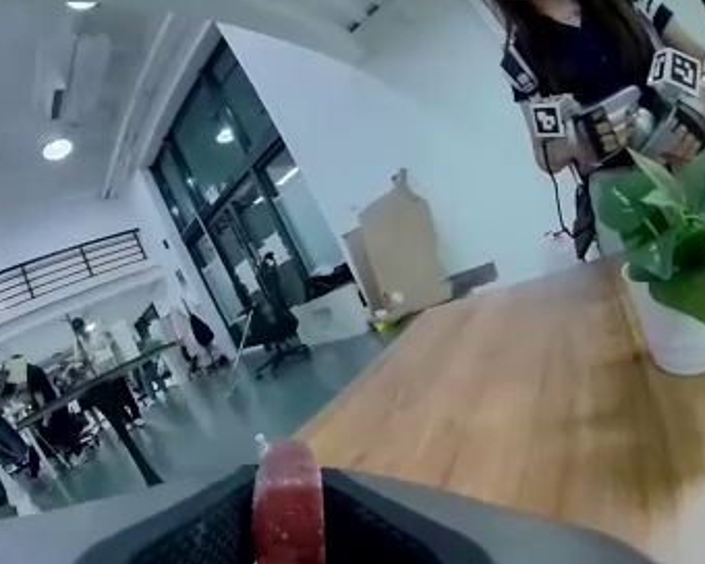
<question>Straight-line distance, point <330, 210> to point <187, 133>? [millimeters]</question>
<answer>Just about 3430 millimeters.</answer>
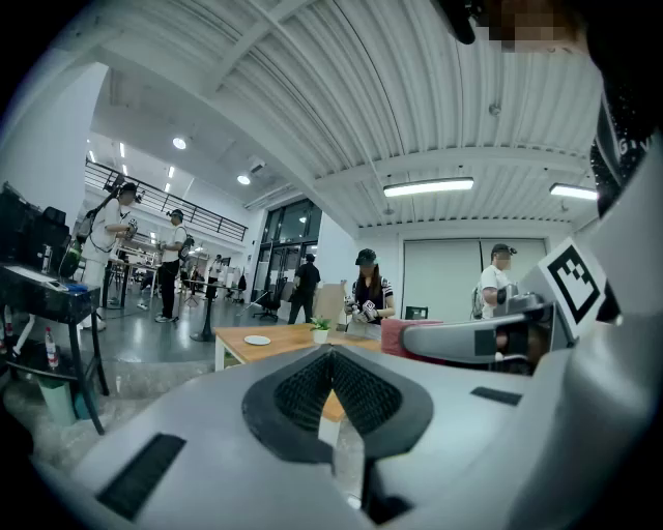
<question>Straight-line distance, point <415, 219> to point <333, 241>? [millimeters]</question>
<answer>Just about 2232 millimeters.</answer>
